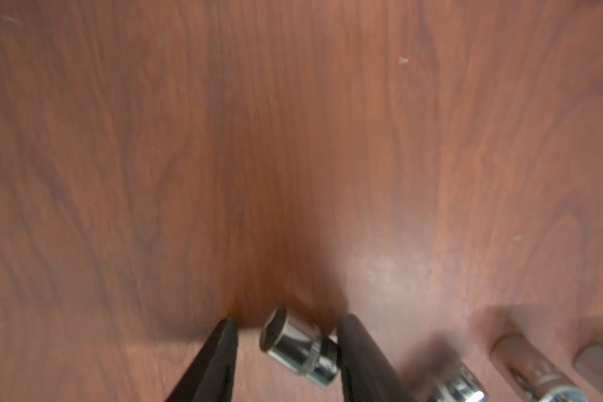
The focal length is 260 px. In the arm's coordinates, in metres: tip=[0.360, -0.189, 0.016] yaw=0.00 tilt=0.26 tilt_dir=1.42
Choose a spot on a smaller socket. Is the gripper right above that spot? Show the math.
Smaller socket: at (292, 340)
Where the gripper would land: (291, 323)
Error right in the picture ≈ 0.000 m
Error up in the picture ≈ 0.004 m
Picture right, in the arm's axes = (cos(yaw), sin(yaw)) = (cos(0.00), sin(0.00)) = (1.000, 0.000)
Picture up, in the arm's axes = (-sin(yaw), cos(yaw)) = (0.000, 1.000)
Move = error right * picture right + error up * picture up = 0.000 * (1.000, 0.000) + 0.004 * (0.000, 1.000) = (0.000, 0.004) m
New position = tip + move = (0.360, -0.189) + (0.000, 0.004) = (0.360, -0.185) m
Length of the move = sqrt(0.000^2 + 0.004^2) = 0.004 m
Lined up (within 0.02 m)? 0.004 < 0.02, so yes
